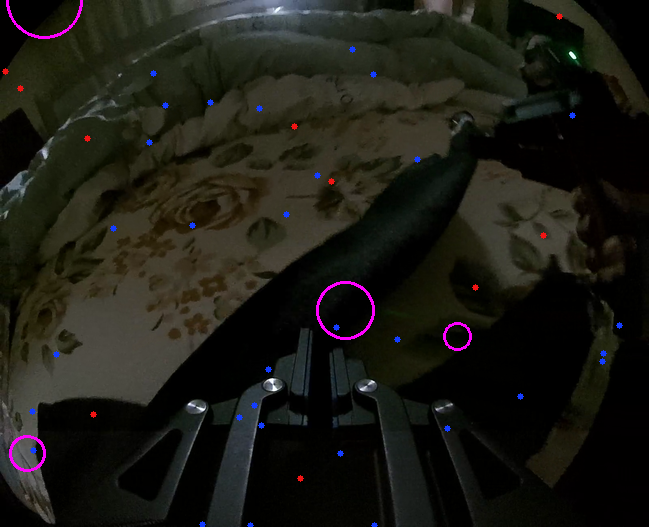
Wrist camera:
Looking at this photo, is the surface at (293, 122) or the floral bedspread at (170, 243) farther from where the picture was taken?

I'd go with the surface at (293, 122).

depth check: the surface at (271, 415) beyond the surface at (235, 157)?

nope

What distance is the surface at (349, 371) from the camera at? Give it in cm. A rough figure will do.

Roughly 9 cm from the viewpoint.

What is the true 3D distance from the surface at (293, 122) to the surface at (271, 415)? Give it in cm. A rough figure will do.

They're about 49 cm apart.

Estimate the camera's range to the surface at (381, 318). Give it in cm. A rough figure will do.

Depth: 20 cm.

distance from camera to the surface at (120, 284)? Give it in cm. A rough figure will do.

About 25 cm from the camera.

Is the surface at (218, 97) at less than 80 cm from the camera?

yep

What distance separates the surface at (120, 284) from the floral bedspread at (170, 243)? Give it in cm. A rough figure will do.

About 9 cm, straight-line.

